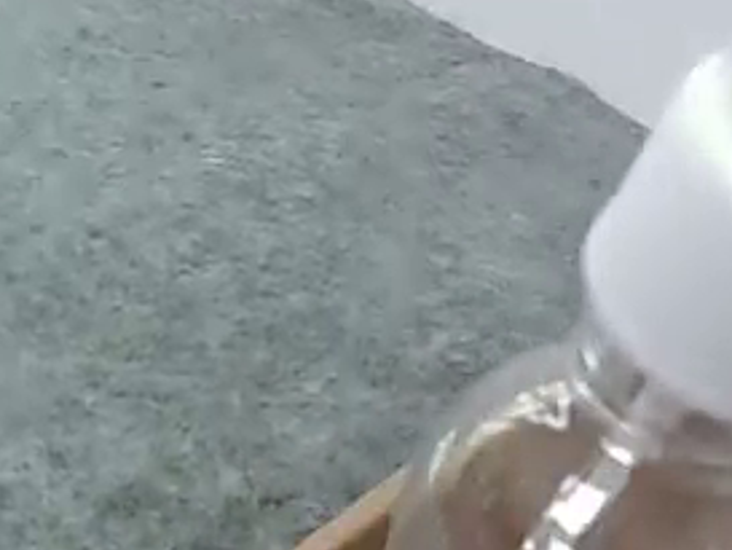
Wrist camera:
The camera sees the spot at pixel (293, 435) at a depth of 25.1 cm.
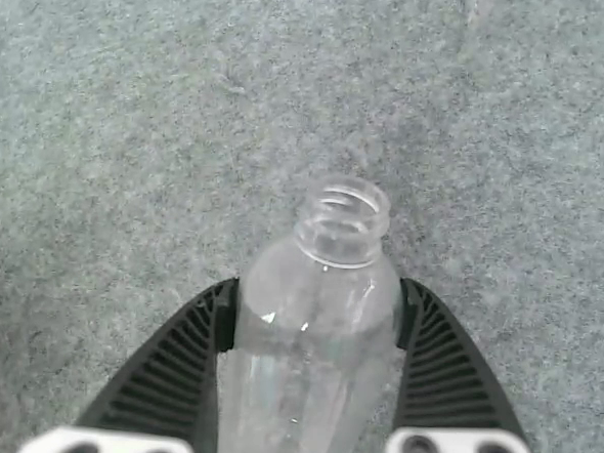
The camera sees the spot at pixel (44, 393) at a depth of 26.2 cm.
